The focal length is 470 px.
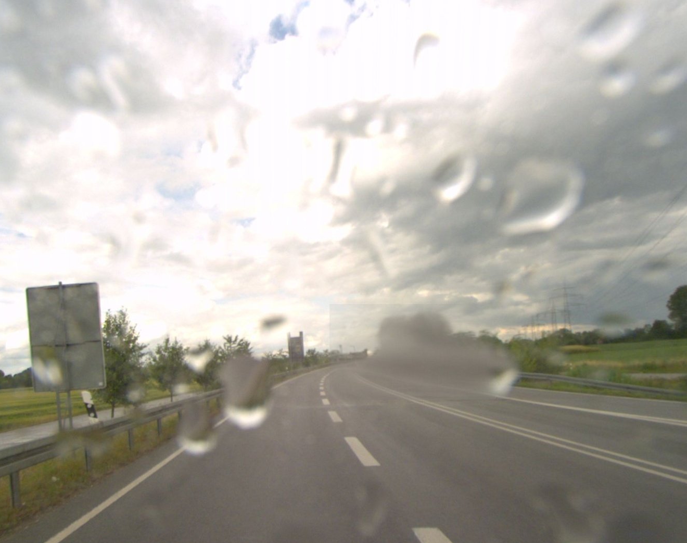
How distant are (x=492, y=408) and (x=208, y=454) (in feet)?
37.2

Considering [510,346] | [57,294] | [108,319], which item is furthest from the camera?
[510,346]

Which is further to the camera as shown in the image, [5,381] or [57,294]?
[5,381]

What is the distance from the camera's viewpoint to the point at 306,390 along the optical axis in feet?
95.9

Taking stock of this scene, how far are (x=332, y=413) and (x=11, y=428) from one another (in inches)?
1104

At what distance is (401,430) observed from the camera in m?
11.8

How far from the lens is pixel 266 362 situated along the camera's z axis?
7033 cm

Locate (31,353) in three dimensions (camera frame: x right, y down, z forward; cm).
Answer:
(-672, 168, 946)

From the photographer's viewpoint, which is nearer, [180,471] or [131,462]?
[180,471]

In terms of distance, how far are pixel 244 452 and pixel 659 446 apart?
797 cm

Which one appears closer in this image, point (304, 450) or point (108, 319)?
point (304, 450)

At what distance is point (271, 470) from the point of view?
23.5ft

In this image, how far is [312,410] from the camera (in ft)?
55.9

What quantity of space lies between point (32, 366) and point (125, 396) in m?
12.3

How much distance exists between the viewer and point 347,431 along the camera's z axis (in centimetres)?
1153

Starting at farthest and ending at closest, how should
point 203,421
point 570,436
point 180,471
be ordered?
1. point 203,421
2. point 570,436
3. point 180,471

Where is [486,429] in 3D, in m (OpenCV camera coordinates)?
(3.56, 3.94, 11.72)

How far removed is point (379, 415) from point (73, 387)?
372 inches

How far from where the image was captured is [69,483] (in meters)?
6.39

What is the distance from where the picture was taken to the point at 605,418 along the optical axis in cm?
1369

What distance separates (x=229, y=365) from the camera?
48747mm

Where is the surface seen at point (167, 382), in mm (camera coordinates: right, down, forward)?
(-11556, 7147, 29495)

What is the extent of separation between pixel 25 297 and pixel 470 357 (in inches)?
1841
